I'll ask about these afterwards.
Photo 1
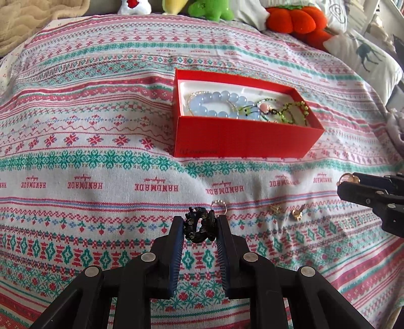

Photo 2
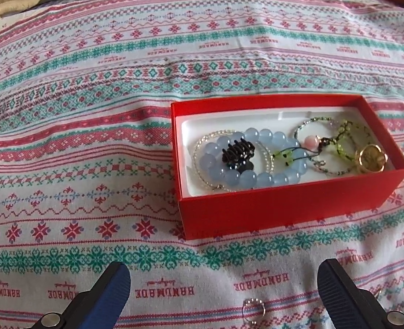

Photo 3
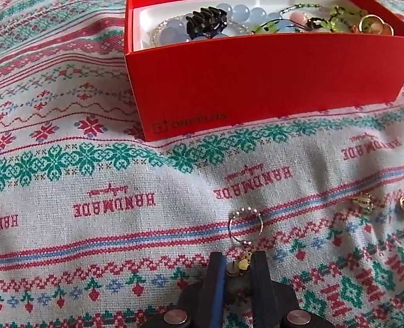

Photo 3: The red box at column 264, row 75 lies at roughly 14 centimetres from the camera.
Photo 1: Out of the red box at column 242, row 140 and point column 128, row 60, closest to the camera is the red box at column 242, row 140.
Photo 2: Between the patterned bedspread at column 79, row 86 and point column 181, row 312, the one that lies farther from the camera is the patterned bedspread at column 79, row 86.
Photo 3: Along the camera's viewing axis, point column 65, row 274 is 11 centimetres out.
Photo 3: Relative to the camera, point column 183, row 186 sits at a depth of 14 centimetres.
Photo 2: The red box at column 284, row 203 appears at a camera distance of 17 centimetres.
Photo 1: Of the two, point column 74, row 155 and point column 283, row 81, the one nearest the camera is point column 74, row 155.
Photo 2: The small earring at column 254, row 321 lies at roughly 16 centimetres from the camera.
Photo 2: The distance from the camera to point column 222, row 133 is 22 centimetres.
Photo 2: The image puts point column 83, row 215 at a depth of 20 centimetres.
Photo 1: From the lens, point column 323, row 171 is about 22 centimetres away.
